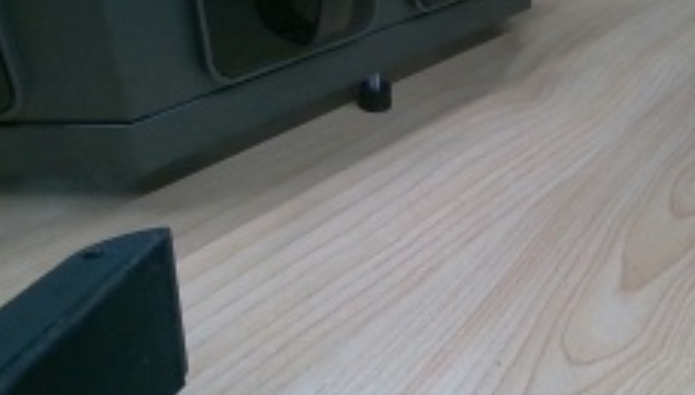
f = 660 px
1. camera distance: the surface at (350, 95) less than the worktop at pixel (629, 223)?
No.
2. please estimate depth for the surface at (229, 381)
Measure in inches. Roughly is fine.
Measured from the camera, the surface at (229, 381) is 7 inches away.
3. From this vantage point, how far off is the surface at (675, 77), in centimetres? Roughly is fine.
In camera coordinates, the surface at (675, 77) has a depth of 36 centimetres.
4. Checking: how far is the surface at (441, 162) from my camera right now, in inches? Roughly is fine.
Measured from the camera, the surface at (441, 162) is 11 inches away.
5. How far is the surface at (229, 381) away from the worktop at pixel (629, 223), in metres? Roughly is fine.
Measured in 3D, the distance from the surface at (229, 381) to the worktop at pixel (629, 223) is 0.16 metres.
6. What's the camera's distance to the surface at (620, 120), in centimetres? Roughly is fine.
Relative to the camera, the surface at (620, 120) sits at a depth of 32 centimetres.
